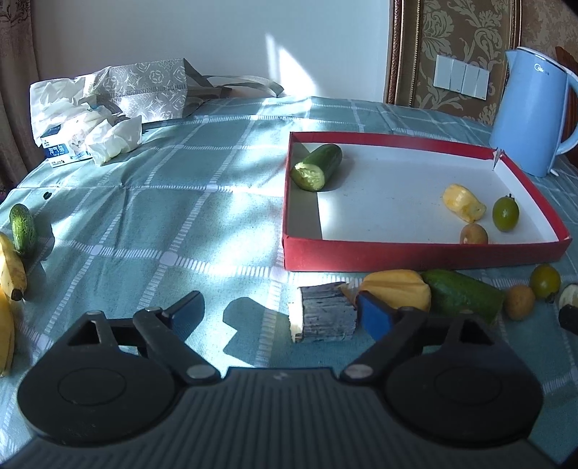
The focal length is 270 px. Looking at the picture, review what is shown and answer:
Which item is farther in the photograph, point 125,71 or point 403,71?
point 403,71

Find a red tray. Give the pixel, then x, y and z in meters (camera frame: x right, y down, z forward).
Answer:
(415, 253), at (0.095, 0.017, 0.171)

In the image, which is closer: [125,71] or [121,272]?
[121,272]

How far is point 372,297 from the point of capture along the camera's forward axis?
0.13 metres

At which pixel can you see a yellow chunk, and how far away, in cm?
(397,287), 15.6 cm

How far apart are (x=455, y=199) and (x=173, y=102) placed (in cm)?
47.5

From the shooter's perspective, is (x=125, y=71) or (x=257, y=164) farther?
(x=125, y=71)

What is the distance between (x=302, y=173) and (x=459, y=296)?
180mm

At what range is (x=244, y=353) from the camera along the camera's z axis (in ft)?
0.49

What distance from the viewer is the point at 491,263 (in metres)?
0.18

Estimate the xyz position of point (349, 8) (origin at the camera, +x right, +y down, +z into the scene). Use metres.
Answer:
(0.177, -0.561, 0.497)

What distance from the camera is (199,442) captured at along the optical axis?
37 mm

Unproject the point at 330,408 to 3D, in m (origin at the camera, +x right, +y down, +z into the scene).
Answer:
(0.011, 0.038, 0.047)

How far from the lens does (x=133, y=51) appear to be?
62.0 centimetres

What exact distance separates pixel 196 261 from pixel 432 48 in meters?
0.70

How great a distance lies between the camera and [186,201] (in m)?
0.26

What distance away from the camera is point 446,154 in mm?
307

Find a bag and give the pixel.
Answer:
(110, 105)

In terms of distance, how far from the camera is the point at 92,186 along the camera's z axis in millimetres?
307

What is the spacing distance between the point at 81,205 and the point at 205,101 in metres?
0.39

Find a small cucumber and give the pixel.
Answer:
(22, 229)
